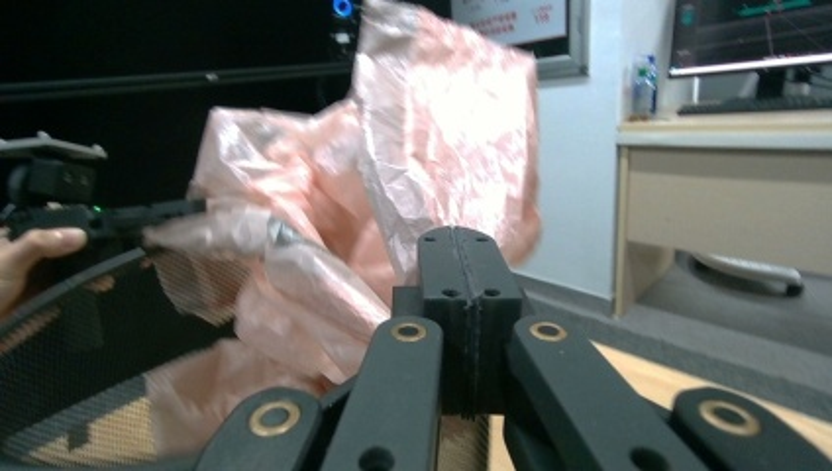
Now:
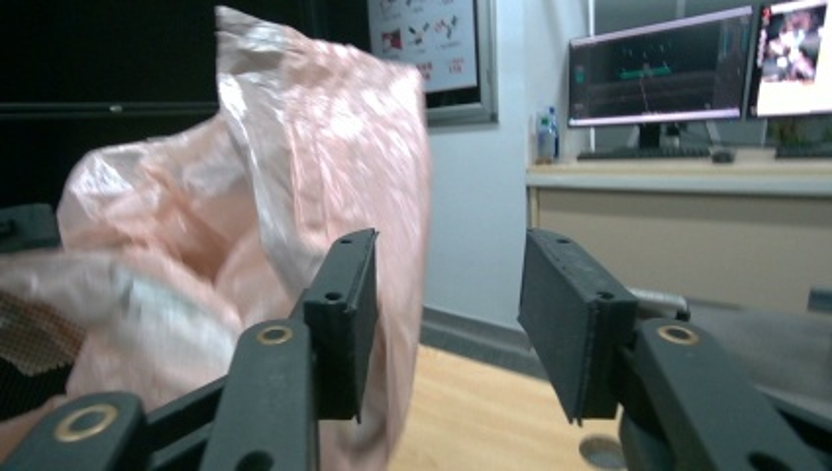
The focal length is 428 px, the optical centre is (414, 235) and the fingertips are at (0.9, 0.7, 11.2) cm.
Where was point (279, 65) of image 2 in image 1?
[411, 47]
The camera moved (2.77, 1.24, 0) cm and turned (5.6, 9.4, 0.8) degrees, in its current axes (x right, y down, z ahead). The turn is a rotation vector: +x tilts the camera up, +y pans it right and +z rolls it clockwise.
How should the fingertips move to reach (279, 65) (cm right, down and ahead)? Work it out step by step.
Same point in image 1: (411, 47)
Lens distortion: small
With the camera's turn undone = (411, 47) rotated by (-5.6, -9.4, -0.8) degrees = (339, 93)
Shift in x = 339 − 279 = 60 px
Pixels from centre = 339 − 414 = -75 px
Depth = (focal length × move right − pixels from centre × move ahead) ÷ shift = (428 × 2.77 − (-75) × 0) ÷ 60 = (1185.56 − 0) ÷ 60 = 1185.56 ÷ 60 = 19.8 cm
Right of the camera = (x − centre x) × depth ÷ focal length = (279 − 414) × 19.8 ÷ 428 = -6.2 cm
Down from the camera = (y − centre y) × depth ÷ focal length = (65 − 235) × 19.8 ÷ 428 = -7.9 cm
From the fingertips = (right, down, depth) − fingertips = (-6.2, -7.9, 19.8) − (0.9, 0.7, 11.2) = (-7.1, -8.6, 8.6) cm
Between the fingers? no
